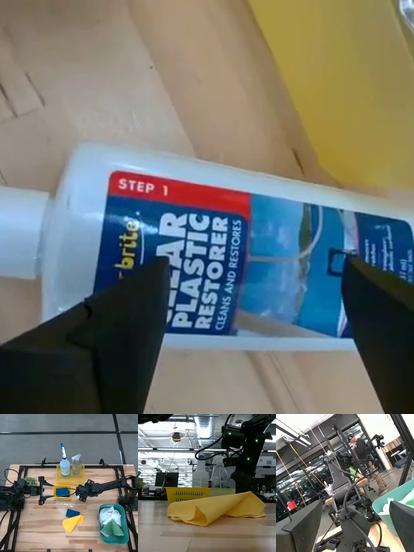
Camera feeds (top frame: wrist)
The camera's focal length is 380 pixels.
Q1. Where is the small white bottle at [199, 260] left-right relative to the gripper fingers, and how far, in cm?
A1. Left: 1.8 centimeters

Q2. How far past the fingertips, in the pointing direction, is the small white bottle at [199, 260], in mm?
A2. ~9 millimeters

